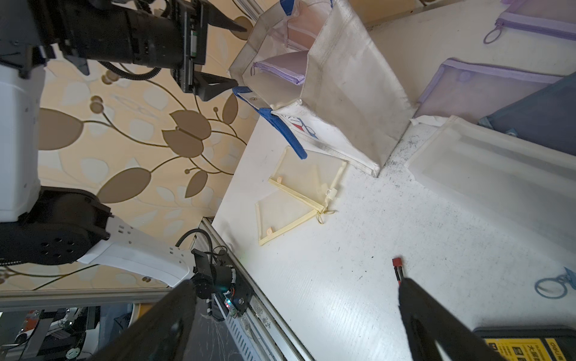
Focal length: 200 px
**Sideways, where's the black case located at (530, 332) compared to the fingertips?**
right 0.249 metres

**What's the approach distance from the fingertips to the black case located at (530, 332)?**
~0.061 metres

